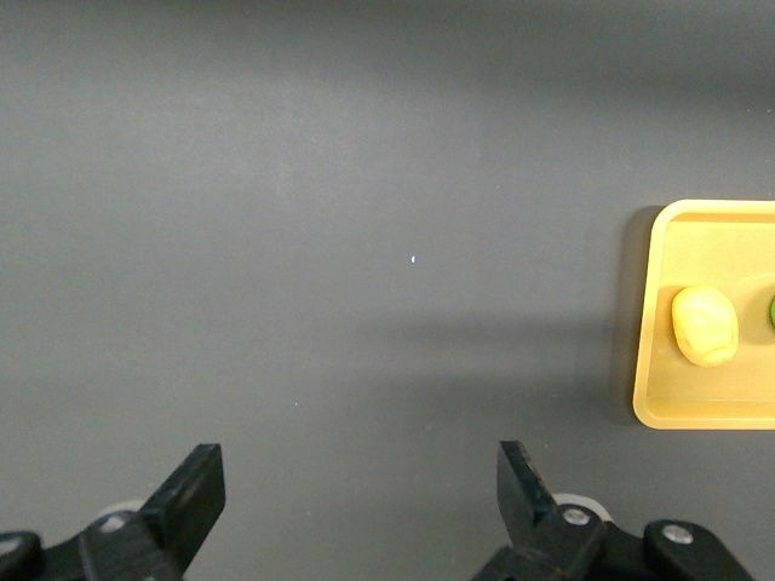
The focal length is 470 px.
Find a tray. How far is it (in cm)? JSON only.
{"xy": [717, 242], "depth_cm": 53.5}
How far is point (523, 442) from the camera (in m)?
0.574
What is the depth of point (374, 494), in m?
0.581
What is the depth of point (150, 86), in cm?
49.4
